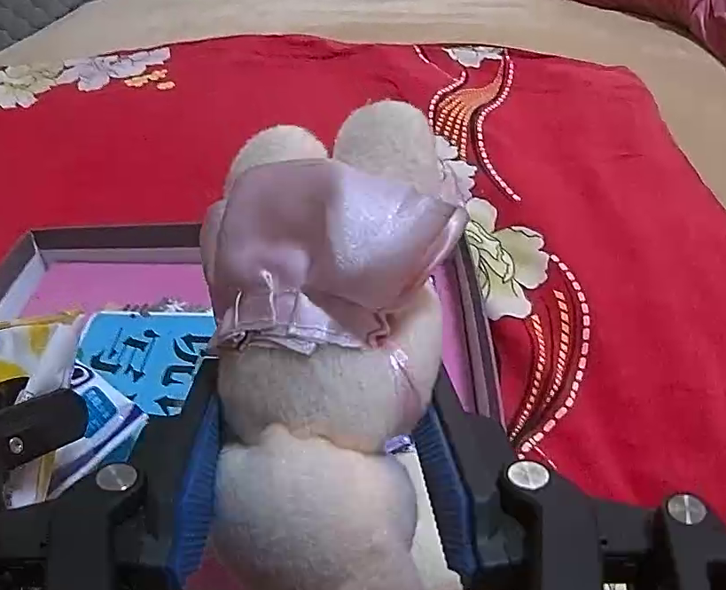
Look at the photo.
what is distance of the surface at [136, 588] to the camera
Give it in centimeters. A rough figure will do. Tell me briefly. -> The z-distance from the camera to the surface at [136, 588] is 6 centimeters.
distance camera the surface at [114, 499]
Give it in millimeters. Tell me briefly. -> From the viewpoint of this photo, the surface at [114, 499] is 69 millimeters away.
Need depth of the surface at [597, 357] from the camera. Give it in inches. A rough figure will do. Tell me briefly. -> Along the camera's viewing axis, the surface at [597, 357] is 11 inches out.
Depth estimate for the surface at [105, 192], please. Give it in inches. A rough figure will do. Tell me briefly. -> The surface at [105, 192] sits 16 inches from the camera.
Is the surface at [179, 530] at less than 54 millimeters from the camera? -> nope
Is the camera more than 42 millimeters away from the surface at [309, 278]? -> yep
